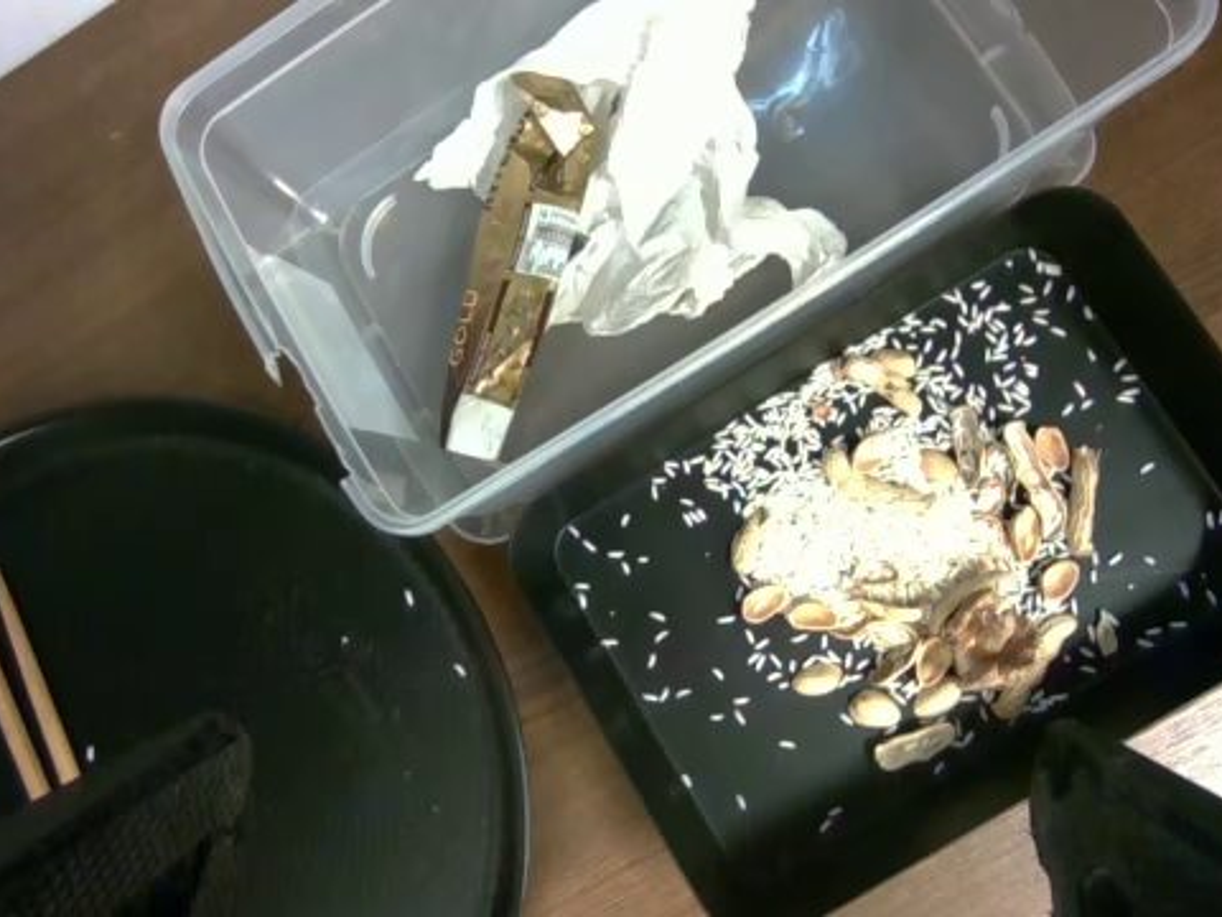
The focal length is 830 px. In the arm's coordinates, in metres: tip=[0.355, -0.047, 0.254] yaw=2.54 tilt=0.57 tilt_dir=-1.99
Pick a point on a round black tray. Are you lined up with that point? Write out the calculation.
Round black tray: pixel (215, 666)
Going straight down, the gripper lands at: (709, 619)
Offset right in the image ≈ -0.222 m
Offset up in the image ≈ -0.025 m
Image right, in the arm's axes = (cos(yaw), sin(yaw)) = (cos(2.54), sin(2.54)) = (-0.824, 0.566)
Image up, in the arm's axes = (-sin(yaw), cos(yaw)) = (-0.566, -0.824)
Move = offset right × image right + offset up × image up = -0.222 × (-0.824, 0.566) + (-0.025) × (-0.566, -0.824) = (0.197, -0.105) m
Target = tip + move = (0.355, -0.047) + (0.197, -0.105) = (0.552, -0.152) m
Distance to move = √(0.197² + (-0.105)²) = 0.223 m
Lined up (within 0.02 m)? 0.223 ≥ 0.02, so no
